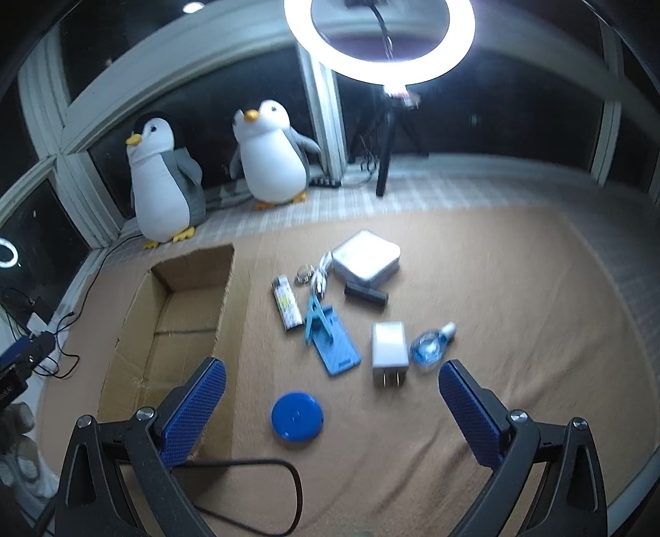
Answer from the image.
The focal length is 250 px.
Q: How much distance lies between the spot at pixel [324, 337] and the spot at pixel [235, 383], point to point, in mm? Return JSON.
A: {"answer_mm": 114}
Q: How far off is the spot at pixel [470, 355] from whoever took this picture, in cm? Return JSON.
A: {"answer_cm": 23.8}
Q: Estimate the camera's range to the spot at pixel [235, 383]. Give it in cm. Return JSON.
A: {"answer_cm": 25.6}
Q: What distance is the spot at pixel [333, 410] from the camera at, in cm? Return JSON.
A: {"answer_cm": 22.8}
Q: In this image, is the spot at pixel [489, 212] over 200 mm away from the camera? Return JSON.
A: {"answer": true}
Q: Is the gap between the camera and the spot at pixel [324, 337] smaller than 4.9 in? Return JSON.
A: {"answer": false}
